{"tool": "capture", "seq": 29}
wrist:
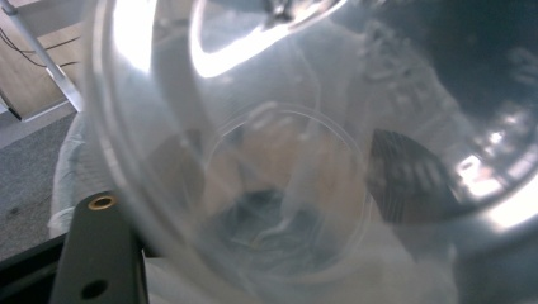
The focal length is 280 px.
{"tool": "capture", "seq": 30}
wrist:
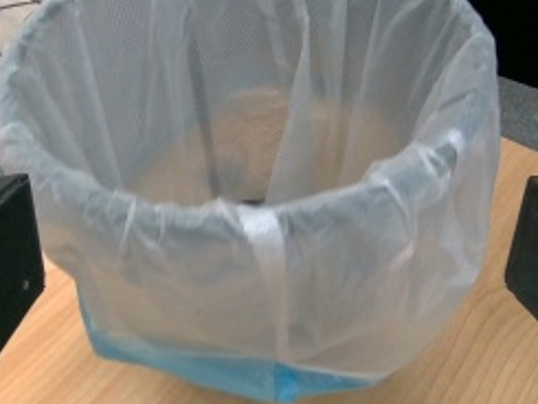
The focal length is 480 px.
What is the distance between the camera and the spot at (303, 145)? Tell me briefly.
Its depth is about 0.38 m.
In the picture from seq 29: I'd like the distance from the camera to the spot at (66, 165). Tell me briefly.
About 0.14 m.
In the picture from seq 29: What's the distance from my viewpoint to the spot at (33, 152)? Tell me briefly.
The camera is 1.23 m from the spot at (33, 152).
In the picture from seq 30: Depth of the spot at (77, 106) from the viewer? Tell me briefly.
Close to 0.28 m.
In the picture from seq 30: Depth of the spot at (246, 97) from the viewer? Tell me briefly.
Estimated at 0.38 m.
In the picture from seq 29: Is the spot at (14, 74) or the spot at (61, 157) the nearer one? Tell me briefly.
Going with the spot at (61, 157).
